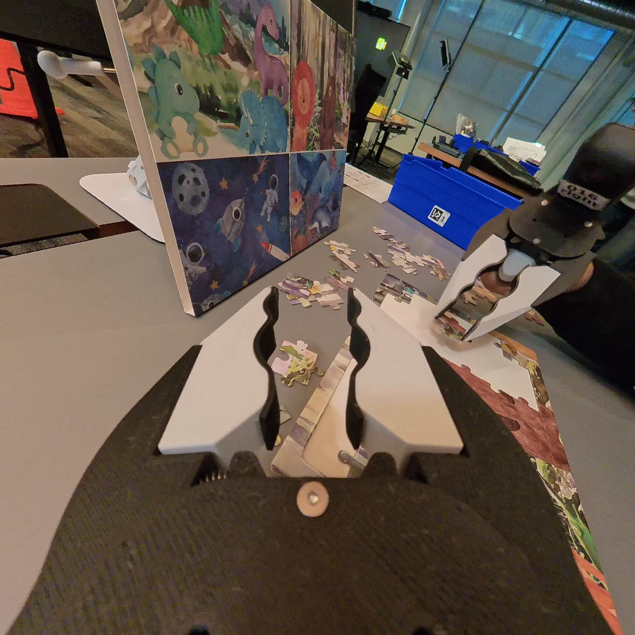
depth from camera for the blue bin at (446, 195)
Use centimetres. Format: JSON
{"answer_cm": 55.4}
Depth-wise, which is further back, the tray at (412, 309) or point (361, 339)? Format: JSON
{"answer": "tray at (412, 309)"}
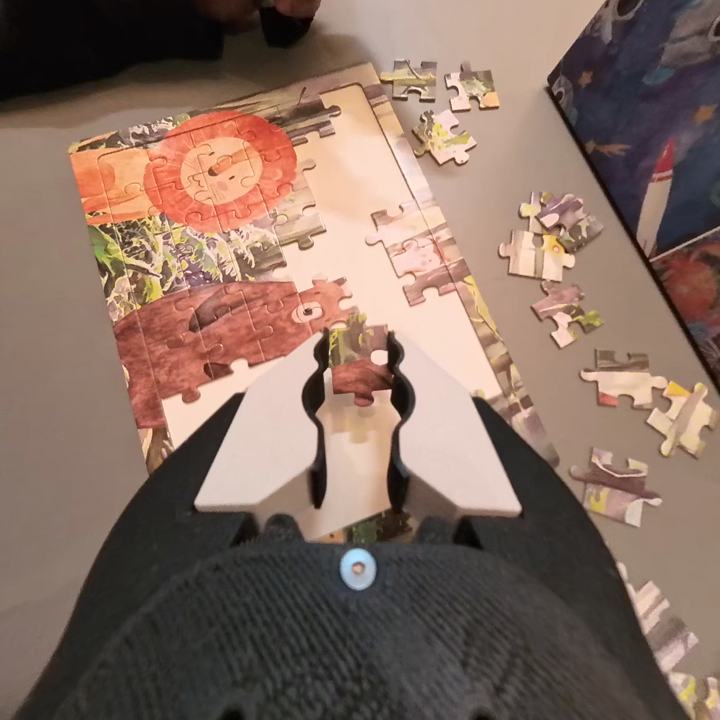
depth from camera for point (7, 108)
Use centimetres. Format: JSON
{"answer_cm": 20.9}
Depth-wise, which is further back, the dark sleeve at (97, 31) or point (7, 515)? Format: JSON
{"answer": "dark sleeve at (97, 31)"}
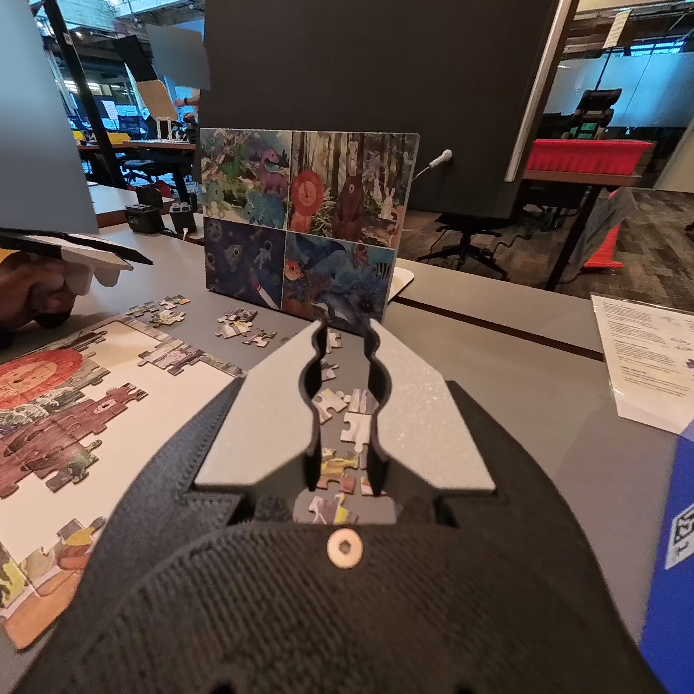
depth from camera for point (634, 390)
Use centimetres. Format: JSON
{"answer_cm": 30.5}
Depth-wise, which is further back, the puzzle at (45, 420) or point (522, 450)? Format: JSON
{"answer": "puzzle at (45, 420)"}
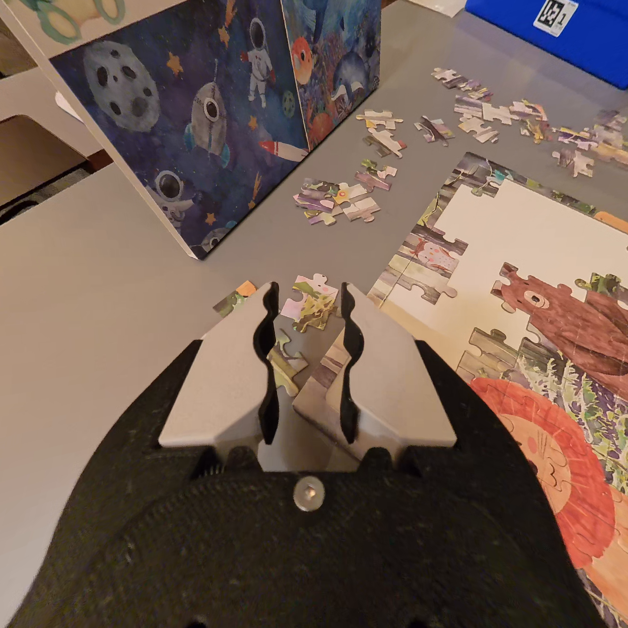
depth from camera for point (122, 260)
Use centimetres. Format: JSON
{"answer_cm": 19.0}
